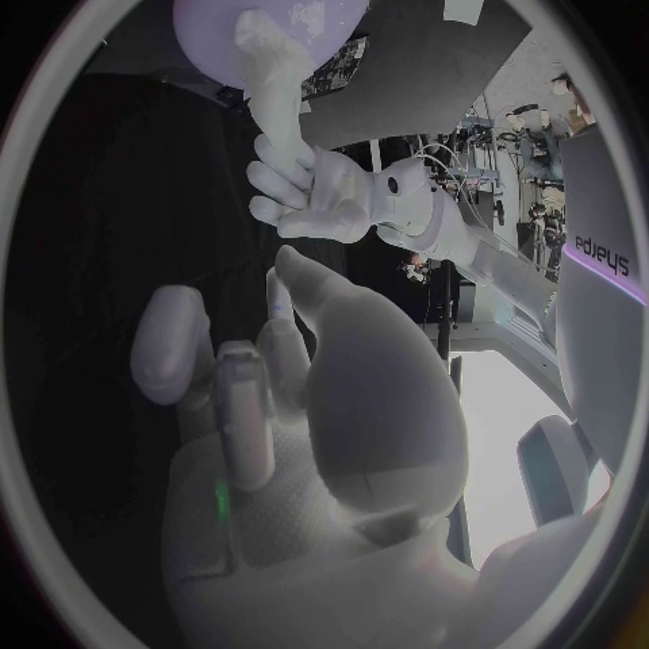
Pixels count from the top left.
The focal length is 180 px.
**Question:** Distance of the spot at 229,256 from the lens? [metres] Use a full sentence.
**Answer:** The spot at 229,256 sits 0.639 metres from the camera.

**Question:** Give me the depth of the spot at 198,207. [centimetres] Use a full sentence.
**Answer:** The range from the camera to the spot at 198,207 is 47.0 centimetres.

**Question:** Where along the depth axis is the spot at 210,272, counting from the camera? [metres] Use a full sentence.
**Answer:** The distance from the camera to the spot at 210,272 is 0.561 metres.

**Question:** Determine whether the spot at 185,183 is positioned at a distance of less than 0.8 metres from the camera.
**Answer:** Yes

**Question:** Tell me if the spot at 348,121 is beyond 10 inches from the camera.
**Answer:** Yes

